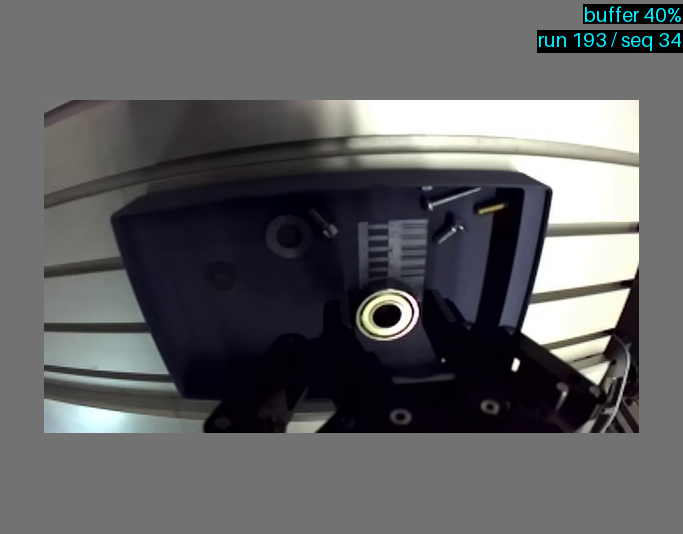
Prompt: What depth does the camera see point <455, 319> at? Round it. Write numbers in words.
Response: Six inches

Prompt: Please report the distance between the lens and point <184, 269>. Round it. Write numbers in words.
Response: Seven inches

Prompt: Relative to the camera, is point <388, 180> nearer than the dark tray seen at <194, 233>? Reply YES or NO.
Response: YES

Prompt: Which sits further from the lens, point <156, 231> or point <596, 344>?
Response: Point <596, 344>

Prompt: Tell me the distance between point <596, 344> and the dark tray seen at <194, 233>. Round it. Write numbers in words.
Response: Thirteen inches

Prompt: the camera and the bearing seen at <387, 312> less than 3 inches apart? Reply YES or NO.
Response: NO

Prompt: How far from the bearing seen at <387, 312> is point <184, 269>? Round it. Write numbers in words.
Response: Five inches

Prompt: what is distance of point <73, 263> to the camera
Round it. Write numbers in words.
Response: Seven inches

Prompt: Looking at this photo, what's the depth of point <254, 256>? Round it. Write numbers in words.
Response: Seven inches

